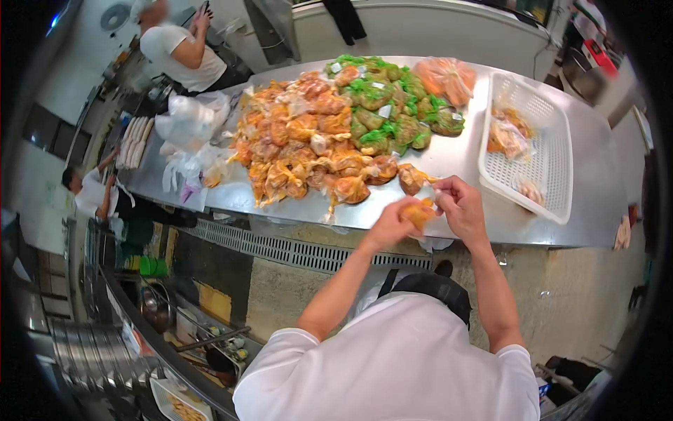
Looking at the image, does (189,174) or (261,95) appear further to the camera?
(189,174)

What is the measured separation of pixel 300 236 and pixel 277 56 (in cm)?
138.0

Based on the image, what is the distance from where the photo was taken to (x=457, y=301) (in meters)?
0.44

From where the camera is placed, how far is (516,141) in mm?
460

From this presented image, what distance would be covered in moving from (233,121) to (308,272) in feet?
3.63

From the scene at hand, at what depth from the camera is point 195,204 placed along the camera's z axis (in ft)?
2.77

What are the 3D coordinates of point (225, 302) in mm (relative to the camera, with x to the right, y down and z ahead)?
(-936, 887, 1632)

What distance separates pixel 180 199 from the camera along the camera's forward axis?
2.988ft

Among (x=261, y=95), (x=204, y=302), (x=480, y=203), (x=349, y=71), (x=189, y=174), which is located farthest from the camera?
(x=204, y=302)

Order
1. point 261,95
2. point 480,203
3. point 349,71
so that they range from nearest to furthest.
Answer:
1. point 480,203
2. point 349,71
3. point 261,95

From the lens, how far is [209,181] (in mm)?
809

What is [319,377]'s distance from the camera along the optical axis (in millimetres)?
185

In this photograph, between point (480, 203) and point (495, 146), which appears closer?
point (480, 203)

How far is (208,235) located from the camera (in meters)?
1.86

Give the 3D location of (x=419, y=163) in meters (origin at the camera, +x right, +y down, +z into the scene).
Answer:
(0.272, -0.120, 0.601)

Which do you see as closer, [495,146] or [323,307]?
[323,307]

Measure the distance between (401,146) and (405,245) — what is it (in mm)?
952

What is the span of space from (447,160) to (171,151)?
1.24 meters

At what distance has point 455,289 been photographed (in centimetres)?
45.3

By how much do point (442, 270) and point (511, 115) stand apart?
38.97 inches

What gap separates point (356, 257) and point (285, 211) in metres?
0.34

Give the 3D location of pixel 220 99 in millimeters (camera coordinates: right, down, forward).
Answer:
(-532, -509, 866)

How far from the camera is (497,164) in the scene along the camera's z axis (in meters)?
0.50
